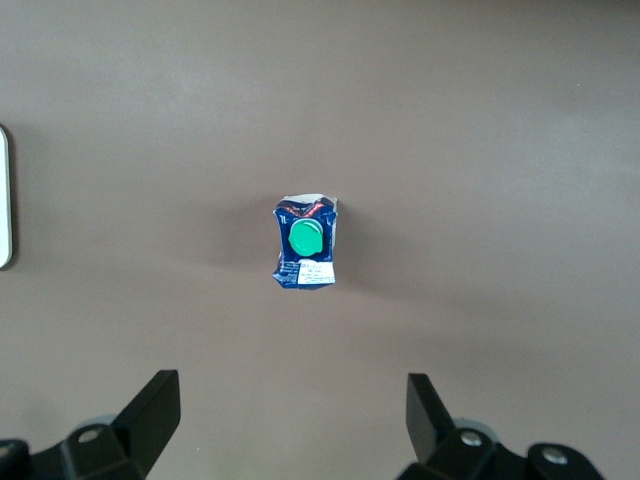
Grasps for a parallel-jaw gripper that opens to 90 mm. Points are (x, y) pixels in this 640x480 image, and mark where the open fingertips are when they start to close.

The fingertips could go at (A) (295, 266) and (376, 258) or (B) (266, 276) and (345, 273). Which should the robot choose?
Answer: B

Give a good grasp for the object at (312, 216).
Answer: [[272, 245], [343, 245]]

